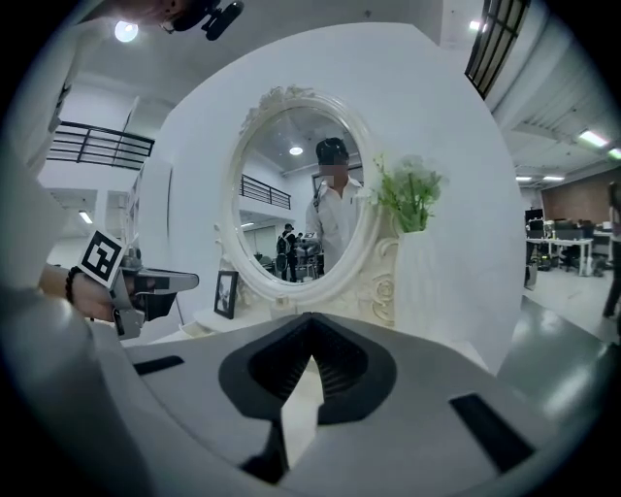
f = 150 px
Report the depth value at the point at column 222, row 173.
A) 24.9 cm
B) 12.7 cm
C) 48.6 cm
C
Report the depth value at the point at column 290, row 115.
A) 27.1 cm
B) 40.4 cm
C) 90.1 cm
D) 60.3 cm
B
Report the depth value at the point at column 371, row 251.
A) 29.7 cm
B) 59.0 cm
A
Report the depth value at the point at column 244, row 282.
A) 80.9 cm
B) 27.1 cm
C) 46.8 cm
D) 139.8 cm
C
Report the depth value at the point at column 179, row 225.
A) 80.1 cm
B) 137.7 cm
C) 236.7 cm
A
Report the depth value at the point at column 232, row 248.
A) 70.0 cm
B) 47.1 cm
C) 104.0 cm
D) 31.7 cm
B
